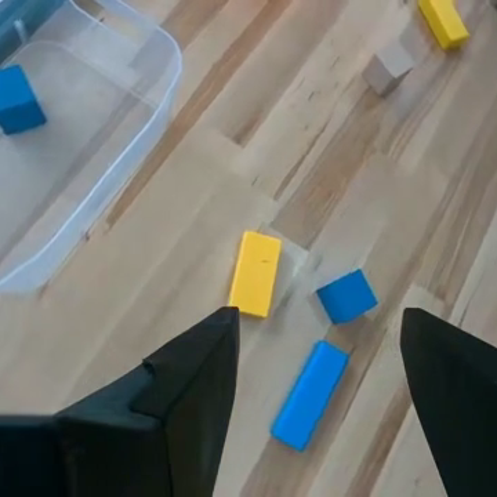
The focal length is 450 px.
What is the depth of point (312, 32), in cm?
40.9
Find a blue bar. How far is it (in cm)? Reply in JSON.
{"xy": [309, 394], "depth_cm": 32.0}
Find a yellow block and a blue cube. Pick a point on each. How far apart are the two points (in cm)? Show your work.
Yellow block: at (256, 271), depth ~ 33.1 cm
Blue cube: at (347, 296), depth ~ 32.9 cm
Gap across the image ~ 6.9 cm
Depth gap = 33.1 - 32.9 = 0.2 cm
Straight-line distance = sqrt(gap across the image**2 + depth gap**2) = sqrt(6.9**2 + 0.2**2) = 6.9 cm
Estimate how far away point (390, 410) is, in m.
0.348
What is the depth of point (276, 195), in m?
0.364
